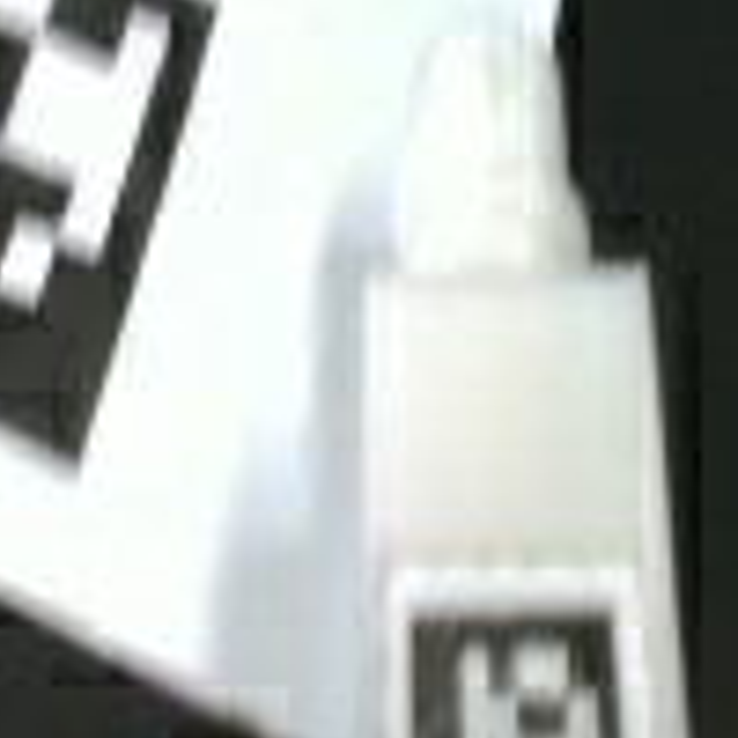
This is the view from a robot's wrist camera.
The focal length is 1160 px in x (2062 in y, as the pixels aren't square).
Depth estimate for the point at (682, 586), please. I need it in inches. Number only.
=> 5.7
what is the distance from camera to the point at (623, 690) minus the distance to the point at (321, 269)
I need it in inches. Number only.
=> -2.1
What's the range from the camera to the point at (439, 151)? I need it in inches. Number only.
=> 5.4
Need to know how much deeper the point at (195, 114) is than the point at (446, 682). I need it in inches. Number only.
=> 2.4
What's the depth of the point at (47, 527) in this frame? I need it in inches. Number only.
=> 5.9
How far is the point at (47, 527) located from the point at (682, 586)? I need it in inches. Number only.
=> 3.1
